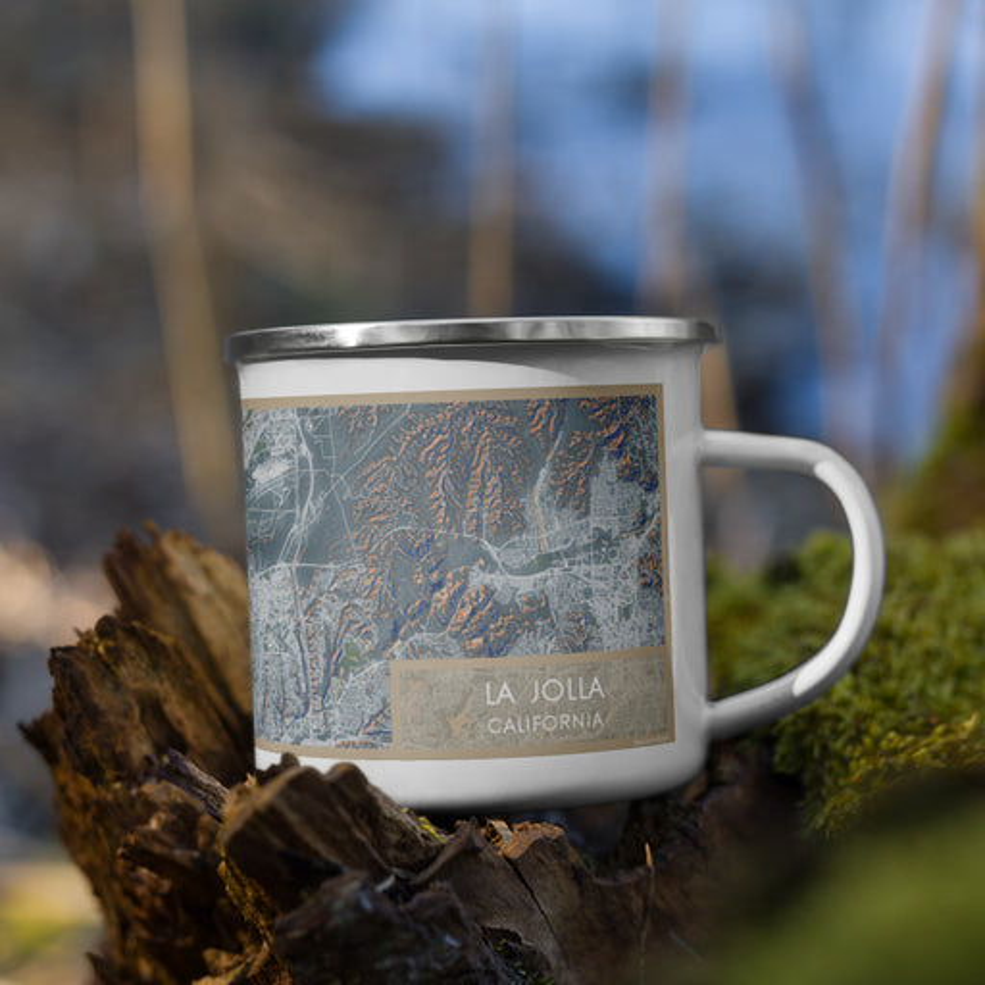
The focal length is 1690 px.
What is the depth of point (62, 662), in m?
0.307
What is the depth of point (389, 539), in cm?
29.6
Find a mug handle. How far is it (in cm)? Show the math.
Position in the image: (860, 585)
Endpoints: (803, 705), (810, 443)
Size in pixels = sqrt((810 - 803)**2 + (705 - 443)**2) = 262 px
Physical size ~ 4.9 cm
Distance = focal length * physical size / size in pixels = 1690 * 4.9 / 262 = 31.6 cm
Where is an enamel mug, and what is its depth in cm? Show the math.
Position in the image: (499, 555)
Endpoints: (245, 491), (862, 641)
Size in pixels = sqrt((862 - 245)**2 + (641 - 491)**2) = 635 px
Physical size ~ 11.2 cm
Distance = focal length * physical size / size in pixels = 1690 * 11.2 / 635 = 29.8 cm
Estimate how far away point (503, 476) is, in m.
0.295
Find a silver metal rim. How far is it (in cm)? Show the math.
Position in the image: (456, 335)
Endpoints: (226, 343), (714, 328)
Size in pixels = sqrt((714 - 226)**2 + (343 - 328)**2) = 488 px
Physical size ~ 8.4 cm
Distance = focal length * physical size / size in pixels = 1690 * 8.4 / 488 = 29.1 cm
